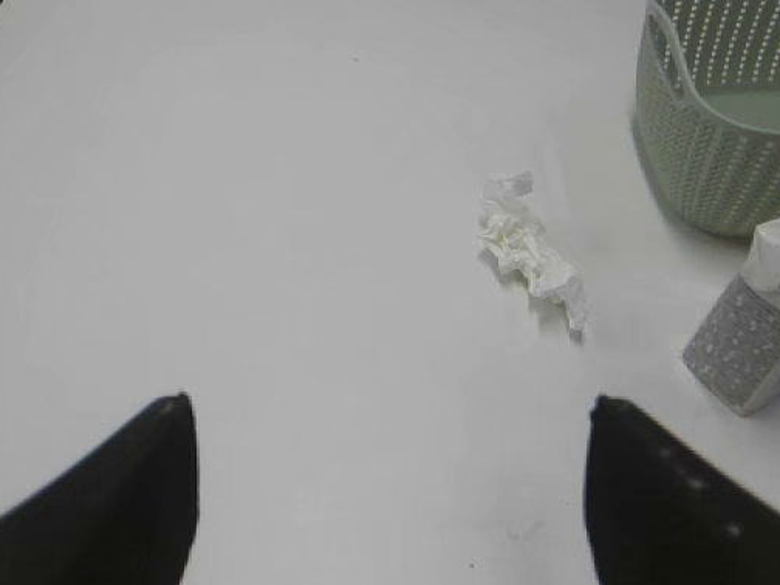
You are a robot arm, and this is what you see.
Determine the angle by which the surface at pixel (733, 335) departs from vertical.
About 3°.
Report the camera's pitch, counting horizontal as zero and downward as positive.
About 54°.
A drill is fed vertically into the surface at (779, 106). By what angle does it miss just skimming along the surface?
About 89°.
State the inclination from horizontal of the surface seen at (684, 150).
About 83°.
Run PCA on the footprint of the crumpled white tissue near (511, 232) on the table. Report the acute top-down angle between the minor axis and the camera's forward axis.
About 66°.
